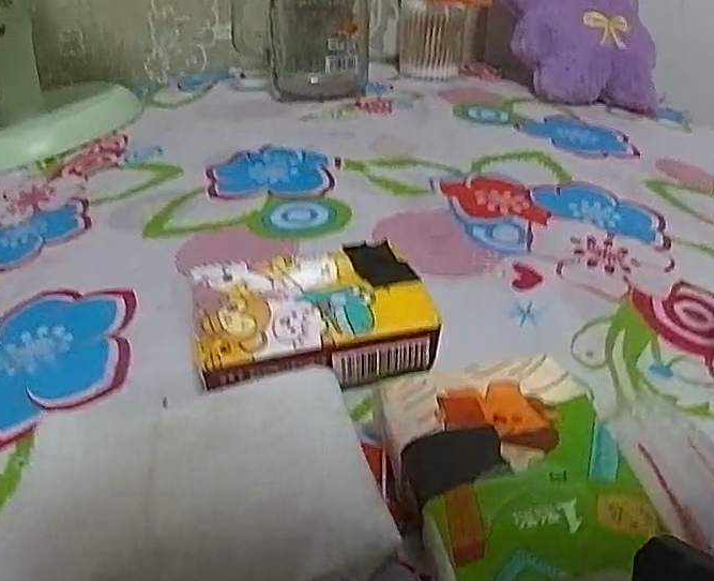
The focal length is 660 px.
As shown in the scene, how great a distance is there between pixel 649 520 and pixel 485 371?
6.0cm

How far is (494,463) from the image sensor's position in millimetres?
145

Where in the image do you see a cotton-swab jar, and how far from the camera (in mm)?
(437, 32), 546 mm

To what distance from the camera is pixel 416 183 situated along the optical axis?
1.136 ft

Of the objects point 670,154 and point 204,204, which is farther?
point 670,154

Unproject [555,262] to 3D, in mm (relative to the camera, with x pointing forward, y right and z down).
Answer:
(277, 84, -15)

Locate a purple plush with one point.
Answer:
[576,11]

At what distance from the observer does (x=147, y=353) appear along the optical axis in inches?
8.76

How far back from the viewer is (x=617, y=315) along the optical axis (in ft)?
0.800

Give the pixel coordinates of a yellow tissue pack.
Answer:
(314,316)

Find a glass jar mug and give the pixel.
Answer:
(319,16)

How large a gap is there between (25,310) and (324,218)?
140mm

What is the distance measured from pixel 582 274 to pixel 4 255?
0.273m

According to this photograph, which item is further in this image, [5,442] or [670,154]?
[670,154]

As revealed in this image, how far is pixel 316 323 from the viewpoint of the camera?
194mm

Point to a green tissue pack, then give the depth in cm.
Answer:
(522, 515), 13.1 cm

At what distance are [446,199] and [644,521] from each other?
22.1 centimetres

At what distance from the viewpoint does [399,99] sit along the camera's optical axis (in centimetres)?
50.1

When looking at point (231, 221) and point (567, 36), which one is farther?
point (567, 36)

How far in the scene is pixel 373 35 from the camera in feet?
2.003

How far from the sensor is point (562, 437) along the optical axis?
15.3 centimetres

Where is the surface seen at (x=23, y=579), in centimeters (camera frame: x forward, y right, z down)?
(11.8, -7.3, 5.6)
